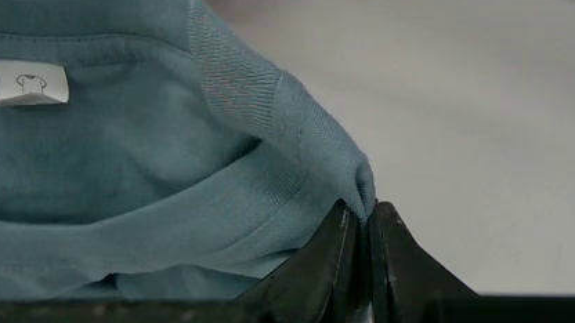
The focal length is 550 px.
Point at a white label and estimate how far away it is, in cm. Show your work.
Location: (22, 83)
Opposite edges: (8, 62), (11, 106)
Apparent size = sqrt((11 - 8)**2 + (106 - 62)**2) = 44 px
Physical size ~ 1.5 cm
Depth = focal length * physical size / apparent size = 550 * 1.5 / 44 = 18.8 cm
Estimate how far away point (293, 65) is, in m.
0.517
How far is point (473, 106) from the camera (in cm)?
51.0
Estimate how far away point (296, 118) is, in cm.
14.8
